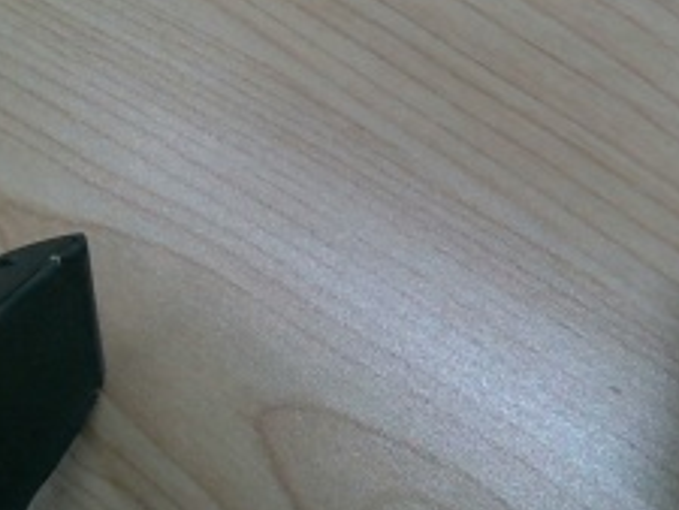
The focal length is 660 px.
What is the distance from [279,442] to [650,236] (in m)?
0.07

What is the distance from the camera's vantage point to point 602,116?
4.48 inches

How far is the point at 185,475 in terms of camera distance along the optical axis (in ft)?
0.31

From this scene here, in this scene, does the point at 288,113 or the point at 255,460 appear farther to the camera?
the point at 288,113

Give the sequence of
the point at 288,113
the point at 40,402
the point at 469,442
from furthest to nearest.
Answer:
the point at 288,113
the point at 469,442
the point at 40,402

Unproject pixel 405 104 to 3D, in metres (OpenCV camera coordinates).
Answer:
(0.012, -0.027, 0.116)

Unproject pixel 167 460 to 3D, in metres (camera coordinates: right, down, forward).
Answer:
(-0.024, 0.029, 0.094)

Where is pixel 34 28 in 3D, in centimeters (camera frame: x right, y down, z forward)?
(-5.9, -4.4, 12.6)

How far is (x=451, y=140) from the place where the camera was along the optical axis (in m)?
0.11

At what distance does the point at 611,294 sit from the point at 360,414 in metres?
0.04

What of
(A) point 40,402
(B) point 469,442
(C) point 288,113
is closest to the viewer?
(A) point 40,402

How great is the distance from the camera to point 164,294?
104mm

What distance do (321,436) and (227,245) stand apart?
0.03m

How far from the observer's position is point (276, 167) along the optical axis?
11.2cm

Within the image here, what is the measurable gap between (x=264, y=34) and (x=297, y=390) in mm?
68

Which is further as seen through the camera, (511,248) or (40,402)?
(511,248)

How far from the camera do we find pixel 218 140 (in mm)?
115

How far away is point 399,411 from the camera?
0.10 m

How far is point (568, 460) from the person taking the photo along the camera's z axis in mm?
92

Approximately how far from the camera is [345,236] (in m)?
0.11

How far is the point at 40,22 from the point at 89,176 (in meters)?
0.04

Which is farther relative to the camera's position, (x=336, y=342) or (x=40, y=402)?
(x=336, y=342)

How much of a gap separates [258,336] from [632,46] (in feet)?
0.28
